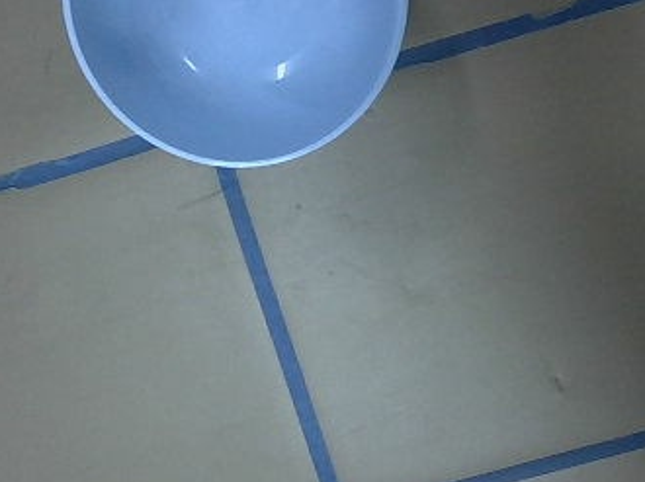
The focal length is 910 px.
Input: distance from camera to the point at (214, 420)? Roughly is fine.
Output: 51 cm
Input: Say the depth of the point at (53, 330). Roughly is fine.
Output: 50 cm
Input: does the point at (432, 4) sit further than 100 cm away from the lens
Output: No
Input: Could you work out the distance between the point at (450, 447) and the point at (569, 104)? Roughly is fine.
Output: 20 cm
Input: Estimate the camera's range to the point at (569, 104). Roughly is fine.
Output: 46 cm
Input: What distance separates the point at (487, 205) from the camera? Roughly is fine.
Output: 48 cm
